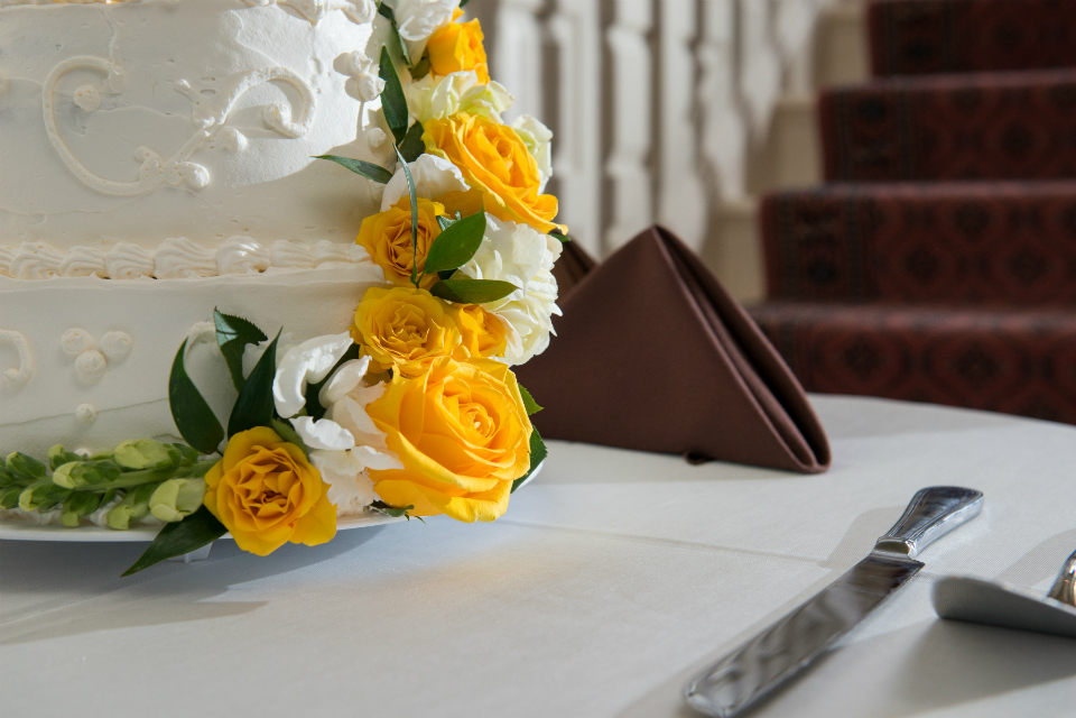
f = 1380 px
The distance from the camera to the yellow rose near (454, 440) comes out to 0.609 metres.
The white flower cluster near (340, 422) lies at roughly 0.619 metres from the camera.
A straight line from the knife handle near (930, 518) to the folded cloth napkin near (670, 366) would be 0.231 metres long.
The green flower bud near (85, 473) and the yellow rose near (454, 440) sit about 0.164 metres from each other.
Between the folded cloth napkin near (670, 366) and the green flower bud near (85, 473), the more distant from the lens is the folded cloth napkin.
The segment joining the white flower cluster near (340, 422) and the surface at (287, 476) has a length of 0.034 metres.
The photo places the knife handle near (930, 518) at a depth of 0.669 metres.
